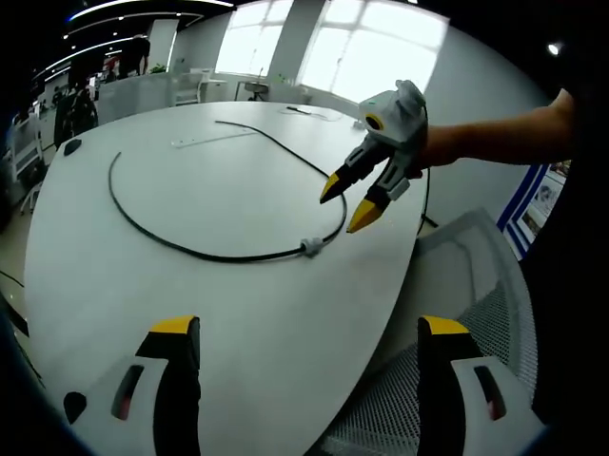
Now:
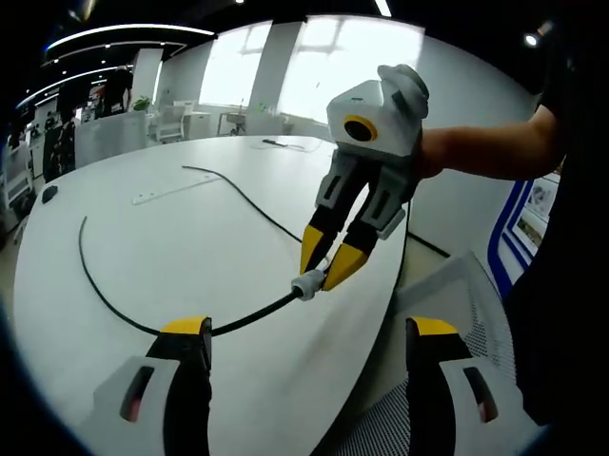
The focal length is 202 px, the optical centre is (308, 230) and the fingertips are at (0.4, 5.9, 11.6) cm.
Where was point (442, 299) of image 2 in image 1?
[461, 243]
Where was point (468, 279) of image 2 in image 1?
[484, 230]
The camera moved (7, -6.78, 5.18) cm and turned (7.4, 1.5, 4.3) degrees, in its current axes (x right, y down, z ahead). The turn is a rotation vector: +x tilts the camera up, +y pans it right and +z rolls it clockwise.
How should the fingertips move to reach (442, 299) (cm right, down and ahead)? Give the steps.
Match in image 1: (461, 243)
Lens distortion: too large to triangulate
Estimated depth ≈ 25.4 cm
Right of the camera ≈ 21.4 cm
Down from the camera ≈ 11.1 cm
Offset = (right, down, depth) - fingertips = (21.4, 11.1, 25.4) - (0.4, 5.9, 11.6) = (21.0, 5.2, 13.8) cm
Would the fingertips close on that exact spot? no
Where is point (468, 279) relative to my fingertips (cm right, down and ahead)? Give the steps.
Match in image 1: (484, 230)
Lens distortion: too large to triangulate
Estimated depth ≈ 22.4 cm
Right of the camera ≈ 24.0 cm
Down from the camera ≈ 7.5 cm
Offset = (right, down, depth) - fingertips = (24.0, 7.5, 22.4) - (0.4, 5.9, 11.6) = (23.6, 1.6, 10.8) cm
Would the fingertips close on that exact spot? no
